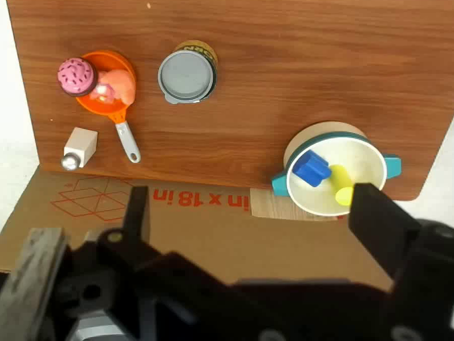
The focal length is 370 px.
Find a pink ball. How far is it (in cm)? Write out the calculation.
Position in the image: (75, 76)
Endpoints: (68, 58), (86, 94)
Size in the image = √((86 - 68)² + (94 - 58)²) = 40 px
Physical size ≈ 4.7 cm
Depth = focal length · physical size / size in the image = 370 · 4.7 / 40 = 43.5 cm
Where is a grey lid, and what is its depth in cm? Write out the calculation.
Position in the image: (185, 75)
Endpoints: (158, 76), (213, 76)
Size in the image = 213 - 158 = 55 px
Physical size ≈ 6.6 cm
Depth = focal length · physical size / size in the image = 370 · 6.6 / 55 = 44.4 cm
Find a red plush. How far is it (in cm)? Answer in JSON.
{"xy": [123, 83], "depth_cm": 47.1}
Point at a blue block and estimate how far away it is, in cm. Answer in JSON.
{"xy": [310, 168], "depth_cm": 50.5}
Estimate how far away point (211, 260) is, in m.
0.524
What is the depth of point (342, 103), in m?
0.499
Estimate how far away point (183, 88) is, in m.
0.455
